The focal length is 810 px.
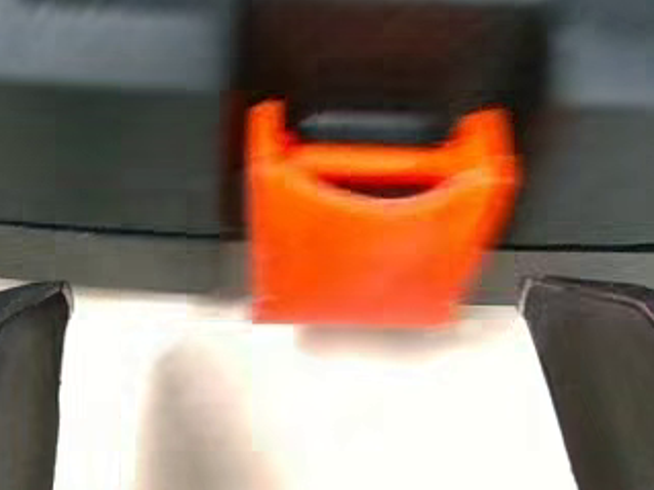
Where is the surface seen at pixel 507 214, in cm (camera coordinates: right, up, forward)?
(2.4, 0.4, 11.0)

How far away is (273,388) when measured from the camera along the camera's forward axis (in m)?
0.138

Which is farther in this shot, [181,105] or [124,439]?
[124,439]

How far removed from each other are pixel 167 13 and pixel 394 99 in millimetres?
29

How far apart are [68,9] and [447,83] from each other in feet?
0.146

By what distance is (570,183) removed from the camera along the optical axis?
10.6 centimetres

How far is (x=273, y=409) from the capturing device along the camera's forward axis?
13.7cm

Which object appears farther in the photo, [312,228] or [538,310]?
[538,310]

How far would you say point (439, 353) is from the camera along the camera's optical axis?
14.5 centimetres

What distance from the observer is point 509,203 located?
108 mm

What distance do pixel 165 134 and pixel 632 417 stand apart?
0.192 ft

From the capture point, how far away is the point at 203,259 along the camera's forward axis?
0.409 ft

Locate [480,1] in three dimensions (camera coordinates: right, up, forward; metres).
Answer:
(0.016, 0.026, 0.091)

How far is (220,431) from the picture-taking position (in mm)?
133

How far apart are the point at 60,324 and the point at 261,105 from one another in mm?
37

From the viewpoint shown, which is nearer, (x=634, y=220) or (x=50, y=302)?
(x=50, y=302)

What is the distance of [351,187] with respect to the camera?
3.77 inches
